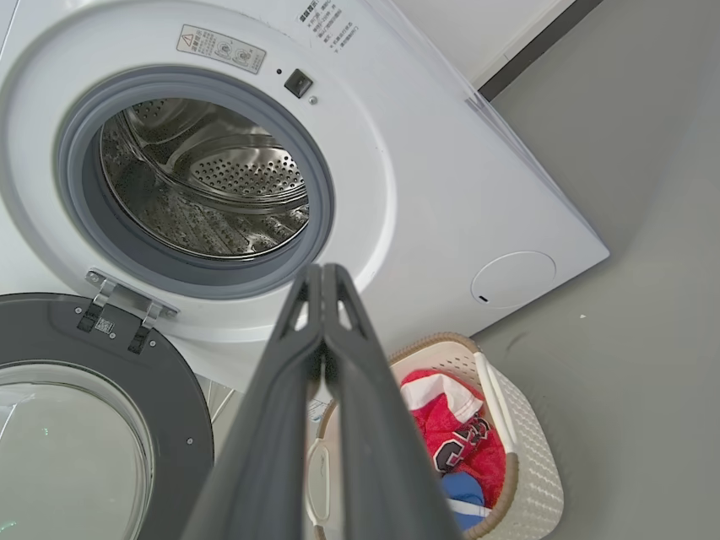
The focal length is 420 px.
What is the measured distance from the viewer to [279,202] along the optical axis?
933 mm

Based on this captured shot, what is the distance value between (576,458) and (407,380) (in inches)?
8.68

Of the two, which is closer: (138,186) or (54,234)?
(54,234)

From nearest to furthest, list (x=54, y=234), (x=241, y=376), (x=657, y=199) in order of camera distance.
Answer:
(x=54, y=234)
(x=657, y=199)
(x=241, y=376)

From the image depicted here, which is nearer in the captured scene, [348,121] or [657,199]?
[348,121]

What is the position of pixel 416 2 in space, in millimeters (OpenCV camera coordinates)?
(120, -570, 874)

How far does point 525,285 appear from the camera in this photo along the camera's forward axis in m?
0.612

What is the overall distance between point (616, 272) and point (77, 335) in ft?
2.434

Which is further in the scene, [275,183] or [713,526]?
[275,183]

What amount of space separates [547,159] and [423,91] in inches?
19.13

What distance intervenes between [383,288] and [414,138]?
0.223 meters

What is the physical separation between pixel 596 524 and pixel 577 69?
2.629 feet

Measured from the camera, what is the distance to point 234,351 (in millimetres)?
681

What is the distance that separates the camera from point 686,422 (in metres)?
0.469

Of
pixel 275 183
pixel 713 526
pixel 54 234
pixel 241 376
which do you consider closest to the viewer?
pixel 713 526

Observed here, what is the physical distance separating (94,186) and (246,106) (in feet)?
0.820

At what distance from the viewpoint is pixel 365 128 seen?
0.446m

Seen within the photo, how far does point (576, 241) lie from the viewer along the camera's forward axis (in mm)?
564

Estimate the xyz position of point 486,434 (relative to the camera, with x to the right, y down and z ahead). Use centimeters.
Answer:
(16.8, 22.2, 58.8)

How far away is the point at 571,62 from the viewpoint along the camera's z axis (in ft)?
2.908

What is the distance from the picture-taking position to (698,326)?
50.3cm

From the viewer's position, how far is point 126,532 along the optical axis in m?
0.518

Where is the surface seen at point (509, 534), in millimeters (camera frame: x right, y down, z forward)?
(150, 268, 443)
